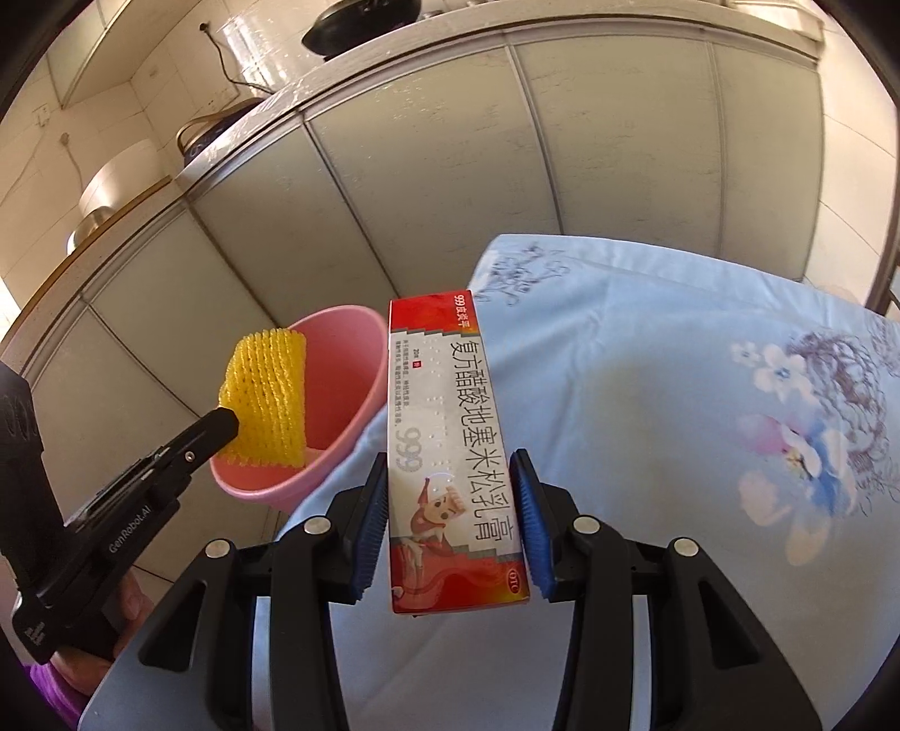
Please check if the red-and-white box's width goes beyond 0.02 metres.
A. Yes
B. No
A
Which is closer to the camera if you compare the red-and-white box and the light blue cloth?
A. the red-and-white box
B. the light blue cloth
A
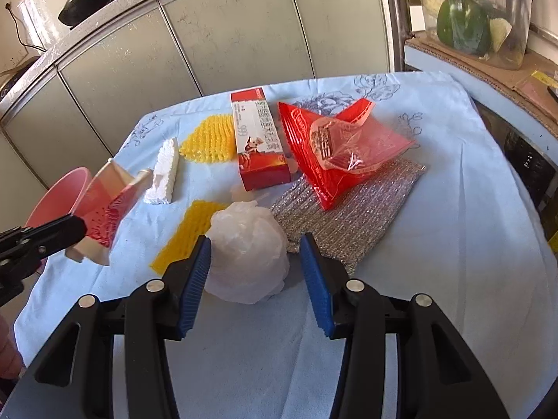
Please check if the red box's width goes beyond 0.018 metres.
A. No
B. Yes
B
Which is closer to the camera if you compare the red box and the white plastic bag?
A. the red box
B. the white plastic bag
B
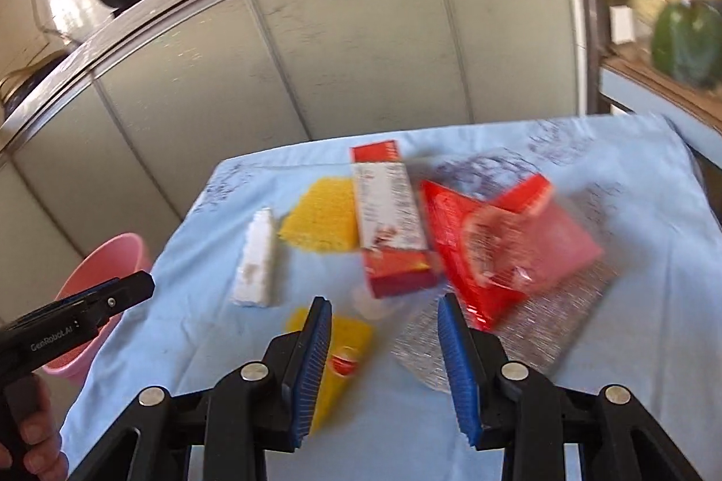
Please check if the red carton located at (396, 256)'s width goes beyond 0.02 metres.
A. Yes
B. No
A
